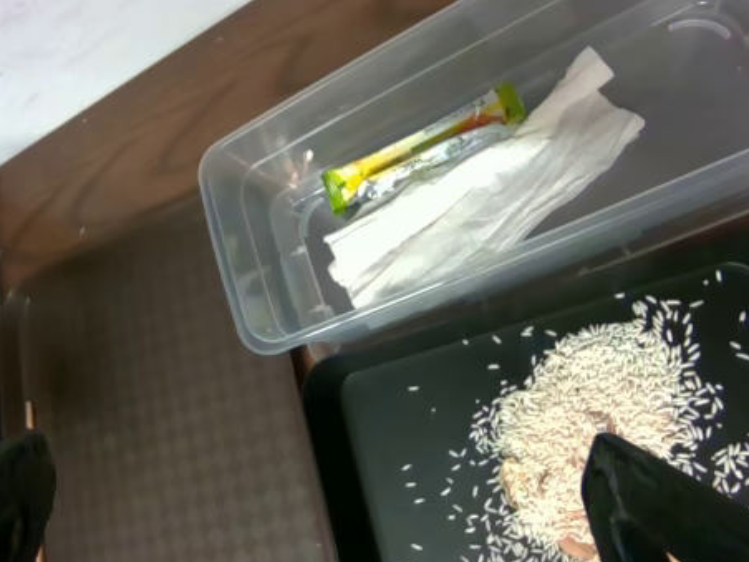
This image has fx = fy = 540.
Left of the end effector or right of it, where's the black tray seen at x=376, y=428? -> right
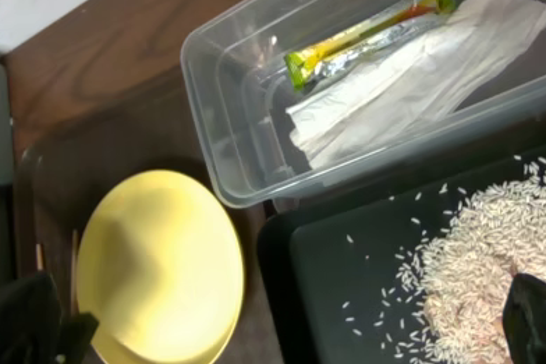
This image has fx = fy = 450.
Left of the end effector or right of it, where's the brown tray seen at x=120, y=142? -> left
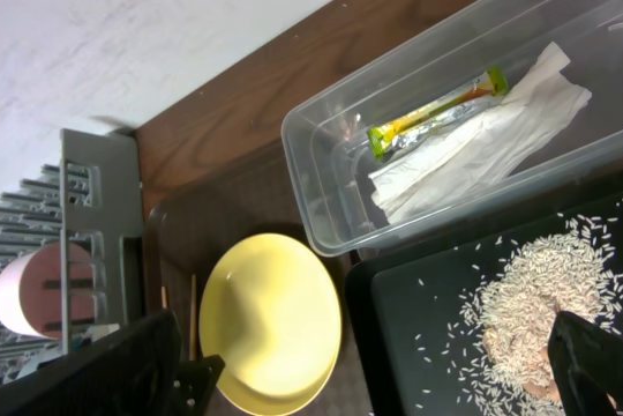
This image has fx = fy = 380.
Left of the end effector or right of it, where's the black tray seen at x=384, y=289? -> right
